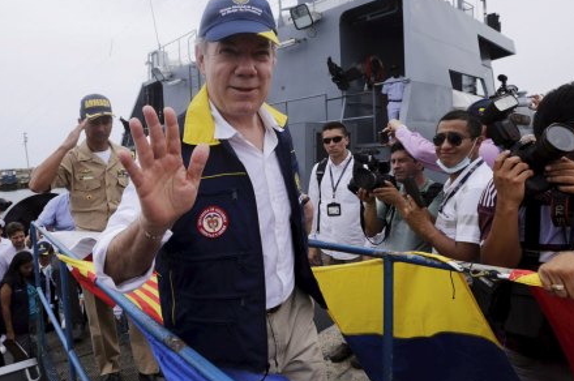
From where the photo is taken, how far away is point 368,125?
27.9 feet

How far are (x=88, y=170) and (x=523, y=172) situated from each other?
8.88ft

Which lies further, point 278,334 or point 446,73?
point 446,73

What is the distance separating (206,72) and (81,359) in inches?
136

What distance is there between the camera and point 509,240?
1.70 metres

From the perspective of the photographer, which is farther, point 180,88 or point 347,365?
point 180,88

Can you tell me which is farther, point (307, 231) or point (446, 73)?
point (446, 73)

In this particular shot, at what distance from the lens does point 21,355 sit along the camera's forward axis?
5015mm

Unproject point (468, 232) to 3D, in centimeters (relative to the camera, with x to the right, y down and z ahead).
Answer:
(88, 21, 223)

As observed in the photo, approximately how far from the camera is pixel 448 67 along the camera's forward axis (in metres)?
8.48

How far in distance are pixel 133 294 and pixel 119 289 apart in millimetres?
1076

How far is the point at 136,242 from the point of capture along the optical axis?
1.08 meters

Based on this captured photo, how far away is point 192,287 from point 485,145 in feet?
7.13

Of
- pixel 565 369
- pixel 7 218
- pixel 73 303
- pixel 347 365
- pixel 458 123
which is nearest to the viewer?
pixel 565 369

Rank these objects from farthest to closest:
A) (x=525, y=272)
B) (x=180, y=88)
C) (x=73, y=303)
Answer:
(x=180, y=88), (x=73, y=303), (x=525, y=272)

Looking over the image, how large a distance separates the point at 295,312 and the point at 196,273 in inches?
18.4

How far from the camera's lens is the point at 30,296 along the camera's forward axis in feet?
13.6

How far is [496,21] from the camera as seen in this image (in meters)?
12.3

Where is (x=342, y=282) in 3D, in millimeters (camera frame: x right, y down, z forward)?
(271, 459, 2222)

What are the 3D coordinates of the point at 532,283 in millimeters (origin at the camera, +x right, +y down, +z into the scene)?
(687, 262, 1302)

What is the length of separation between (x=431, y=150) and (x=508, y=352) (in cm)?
161

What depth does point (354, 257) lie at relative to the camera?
13.0 ft

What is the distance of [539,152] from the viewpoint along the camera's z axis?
1.53 m
